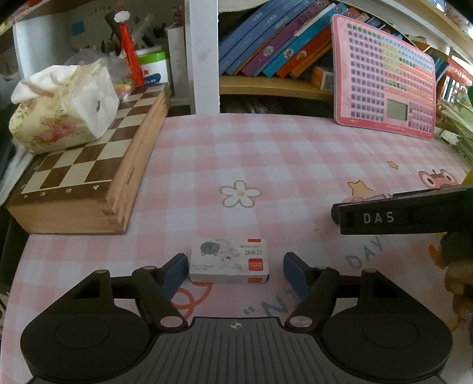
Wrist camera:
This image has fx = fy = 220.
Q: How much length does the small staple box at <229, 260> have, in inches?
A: The actual length of the small staple box at <229, 260> is close to 2.2 inches.
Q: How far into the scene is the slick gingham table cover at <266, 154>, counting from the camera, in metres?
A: The distance between the lens and the slick gingham table cover at <266, 154> is 0.264 metres.
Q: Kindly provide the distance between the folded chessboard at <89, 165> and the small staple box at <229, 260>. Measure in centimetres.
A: Between the folded chessboard at <89, 165> and the small staple box at <229, 260>, the distance is 15.1 centimetres.
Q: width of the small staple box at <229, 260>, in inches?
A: To grasp the small staple box at <229, 260>, the gripper must open about 1.3 inches.
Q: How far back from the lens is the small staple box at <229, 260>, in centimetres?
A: From the viewpoint of this photo, the small staple box at <229, 260> is 15.1 centimetres away.
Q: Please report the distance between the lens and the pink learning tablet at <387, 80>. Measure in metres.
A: The camera sees the pink learning tablet at <387, 80> at a depth of 0.303 metres.
